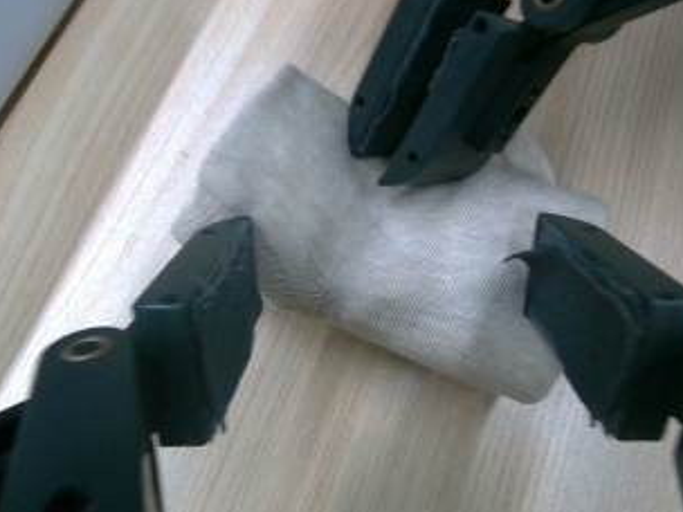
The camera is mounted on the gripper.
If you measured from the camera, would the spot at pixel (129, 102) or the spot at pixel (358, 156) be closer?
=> spot at pixel (358, 156)
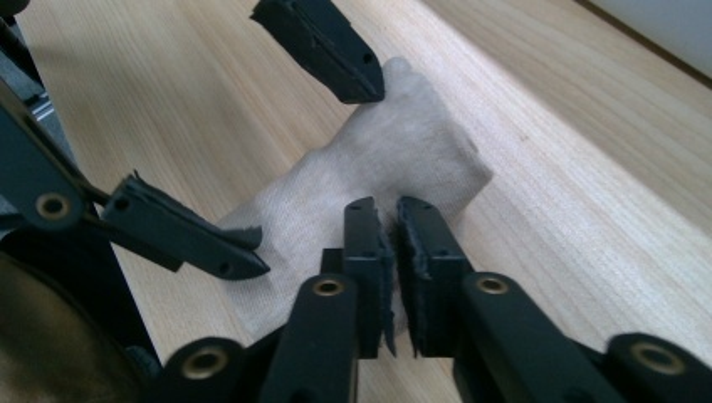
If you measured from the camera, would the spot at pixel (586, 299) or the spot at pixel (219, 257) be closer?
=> spot at pixel (219, 257)
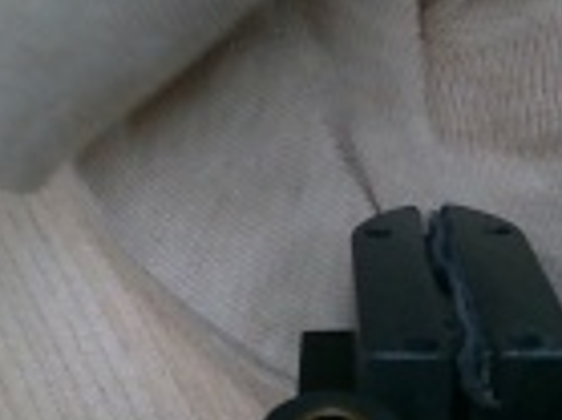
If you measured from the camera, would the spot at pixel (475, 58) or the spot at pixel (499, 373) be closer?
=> spot at pixel (499, 373)
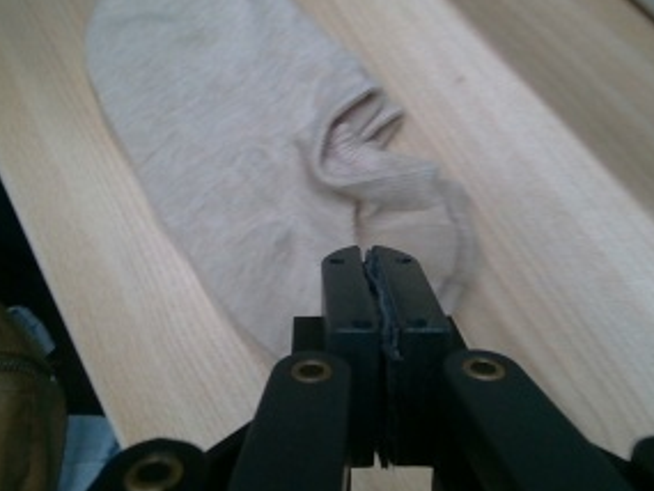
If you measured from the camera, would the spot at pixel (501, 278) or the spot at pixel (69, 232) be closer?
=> spot at pixel (501, 278)
